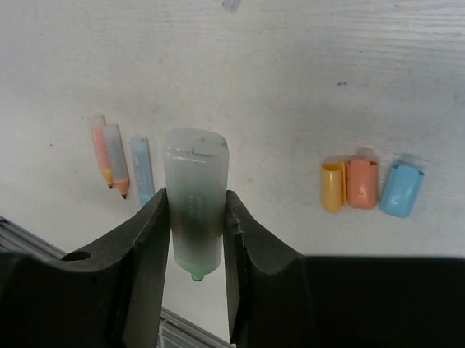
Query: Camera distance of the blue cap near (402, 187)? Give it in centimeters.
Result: around 24.4 centimeters
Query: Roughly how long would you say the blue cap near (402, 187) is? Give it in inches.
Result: around 1.6 inches
